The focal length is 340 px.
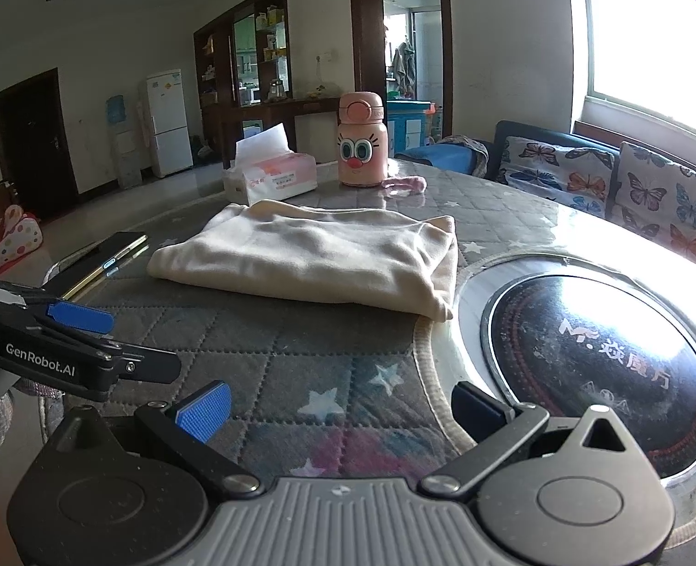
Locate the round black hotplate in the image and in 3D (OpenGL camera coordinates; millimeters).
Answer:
[594,351], at (188, -49, -207)

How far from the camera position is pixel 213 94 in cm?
392.0

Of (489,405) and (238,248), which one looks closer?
(489,405)

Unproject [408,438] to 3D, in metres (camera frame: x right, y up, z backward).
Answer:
(0.031, -0.080, -0.161)

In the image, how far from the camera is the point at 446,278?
0.935ft

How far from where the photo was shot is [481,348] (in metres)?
0.219

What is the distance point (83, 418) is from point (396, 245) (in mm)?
256

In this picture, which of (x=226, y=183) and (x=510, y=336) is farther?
(x=226, y=183)

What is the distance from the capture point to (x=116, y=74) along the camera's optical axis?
10.350ft

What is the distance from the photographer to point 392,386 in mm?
191

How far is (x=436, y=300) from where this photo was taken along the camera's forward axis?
0.740 ft

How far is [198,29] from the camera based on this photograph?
140.08 inches

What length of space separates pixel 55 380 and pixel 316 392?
14.0 cm

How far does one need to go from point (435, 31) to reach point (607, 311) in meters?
4.349

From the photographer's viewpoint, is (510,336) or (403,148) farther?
(403,148)

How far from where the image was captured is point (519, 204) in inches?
18.52

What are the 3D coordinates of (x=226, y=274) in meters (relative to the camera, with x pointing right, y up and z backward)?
(-0.103, 0.008, -0.277)

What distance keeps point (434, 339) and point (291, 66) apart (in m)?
3.342
